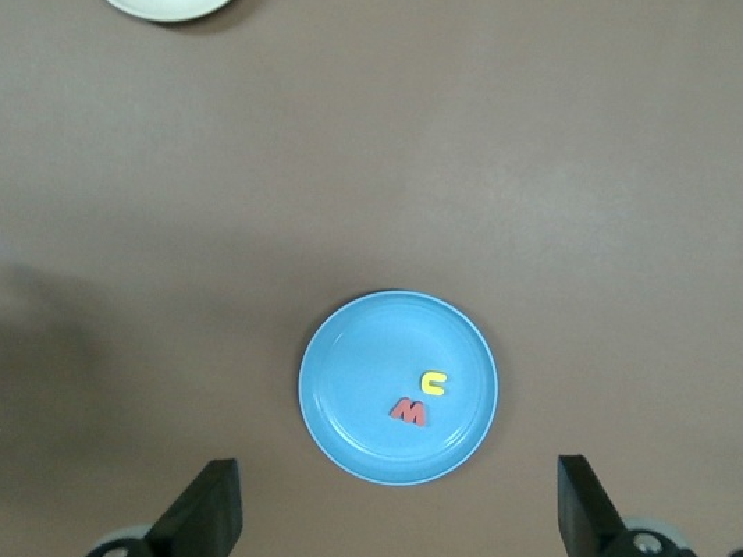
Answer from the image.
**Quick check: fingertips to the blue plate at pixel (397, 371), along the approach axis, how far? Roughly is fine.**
Around 38 centimeters to go.

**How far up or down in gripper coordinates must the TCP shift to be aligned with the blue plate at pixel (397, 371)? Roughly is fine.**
It's 9 centimeters down in the gripper's frame.

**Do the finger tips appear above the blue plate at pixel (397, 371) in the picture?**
No.

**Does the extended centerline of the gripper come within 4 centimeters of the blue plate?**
no

